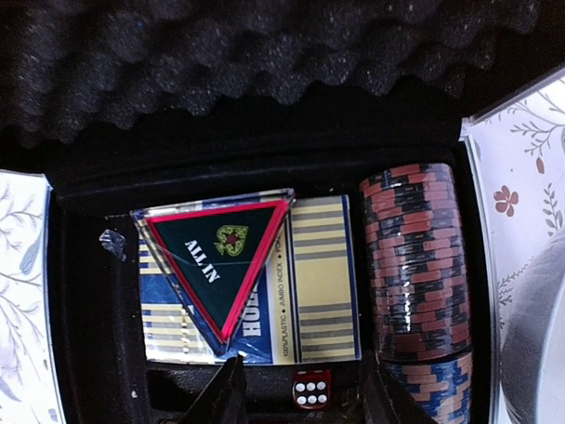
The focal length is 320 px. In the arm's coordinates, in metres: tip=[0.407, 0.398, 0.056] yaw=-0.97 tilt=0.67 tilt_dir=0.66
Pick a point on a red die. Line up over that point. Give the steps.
Red die: at (310, 384)
Going straight down, the gripper lands at: (305, 357)
Error right in the image ≈ 0.002 m
Error up in the image ≈ -0.013 m
Image right, in the arm's axes = (cos(yaw), sin(yaw)) = (cos(-0.97), sin(-0.97)) = (0.565, -0.825)
Image up, in the arm's axes = (-sin(yaw), cos(yaw)) = (0.825, 0.565)
Move = error right × image right + error up × image up = 0.002 × (0.565, -0.825) + (-0.013) × (0.825, 0.565) = (-0.010, -0.009) m
Target = tip + move = (0.407, 0.398) + (-0.010, -0.009) = (0.397, 0.389) m
Length of the move = √((-0.010)² + (-0.009)²) = 0.013 m
Lined up before moving (within 0.02 m)? 0.013 < 0.02, so yes
